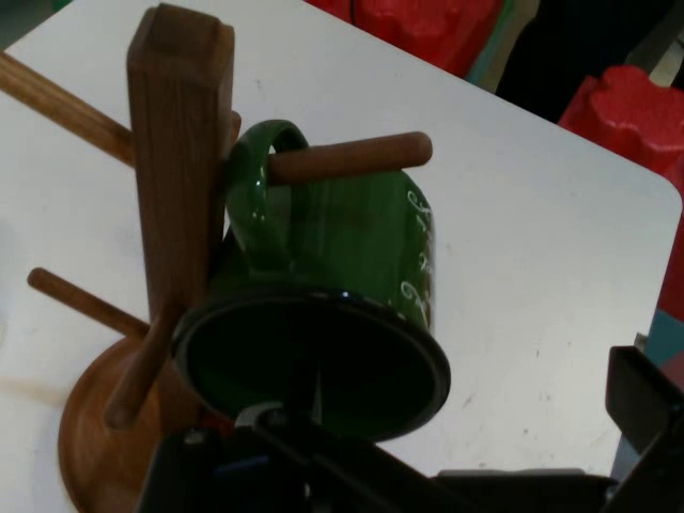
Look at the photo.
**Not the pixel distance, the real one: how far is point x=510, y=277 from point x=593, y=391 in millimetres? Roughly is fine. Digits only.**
108

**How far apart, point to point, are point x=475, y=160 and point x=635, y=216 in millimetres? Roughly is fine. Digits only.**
154

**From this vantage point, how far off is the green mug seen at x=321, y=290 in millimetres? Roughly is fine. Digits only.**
183

